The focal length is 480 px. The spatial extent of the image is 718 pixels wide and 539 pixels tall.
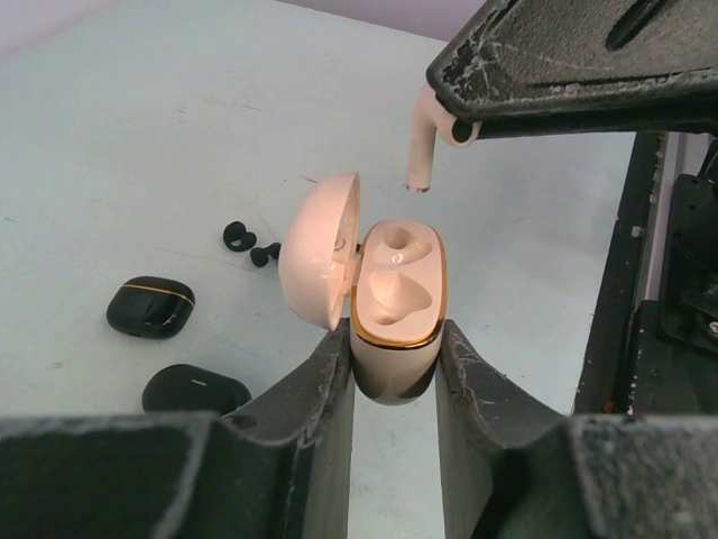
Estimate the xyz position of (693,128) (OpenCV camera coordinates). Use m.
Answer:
(0.083, -0.035, 0.111)

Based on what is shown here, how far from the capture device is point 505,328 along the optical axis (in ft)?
1.123

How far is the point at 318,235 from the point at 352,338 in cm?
2.5

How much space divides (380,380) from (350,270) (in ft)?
0.089

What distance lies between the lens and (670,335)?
31.9 centimetres

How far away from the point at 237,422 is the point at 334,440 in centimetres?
1.8

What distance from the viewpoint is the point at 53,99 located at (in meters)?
0.545

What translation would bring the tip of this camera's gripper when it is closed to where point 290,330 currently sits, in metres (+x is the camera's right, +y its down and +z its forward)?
(-0.061, 0.025, 0.200)

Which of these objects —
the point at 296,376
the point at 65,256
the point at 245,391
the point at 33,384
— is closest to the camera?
the point at 296,376

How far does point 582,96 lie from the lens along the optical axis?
0.300 ft

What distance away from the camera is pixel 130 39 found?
63.0 cm

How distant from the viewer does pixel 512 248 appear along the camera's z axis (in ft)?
1.281

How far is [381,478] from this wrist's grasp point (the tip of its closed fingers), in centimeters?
16.8

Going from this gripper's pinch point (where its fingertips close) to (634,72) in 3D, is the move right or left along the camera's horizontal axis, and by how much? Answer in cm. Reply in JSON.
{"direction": "right", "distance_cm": 4.1}

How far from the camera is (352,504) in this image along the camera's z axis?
0.273 meters

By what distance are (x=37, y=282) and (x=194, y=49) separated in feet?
1.181

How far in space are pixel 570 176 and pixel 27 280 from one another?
1.529ft

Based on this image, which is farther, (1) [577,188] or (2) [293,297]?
(1) [577,188]

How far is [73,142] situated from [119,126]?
44 mm

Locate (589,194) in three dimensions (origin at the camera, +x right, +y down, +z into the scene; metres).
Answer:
(0.216, -0.070, 0.430)

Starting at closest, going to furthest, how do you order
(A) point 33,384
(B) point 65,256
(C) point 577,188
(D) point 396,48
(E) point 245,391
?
(E) point 245,391
(A) point 33,384
(B) point 65,256
(C) point 577,188
(D) point 396,48

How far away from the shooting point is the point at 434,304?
11.3 centimetres

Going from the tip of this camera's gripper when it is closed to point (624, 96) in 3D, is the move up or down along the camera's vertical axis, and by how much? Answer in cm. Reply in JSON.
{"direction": "up", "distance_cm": 5.3}

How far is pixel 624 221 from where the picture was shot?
1.348 ft

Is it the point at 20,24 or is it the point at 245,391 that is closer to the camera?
the point at 245,391

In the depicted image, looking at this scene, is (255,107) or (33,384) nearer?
(33,384)

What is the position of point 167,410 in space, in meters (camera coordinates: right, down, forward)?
(-0.110, 0.082, 0.292)
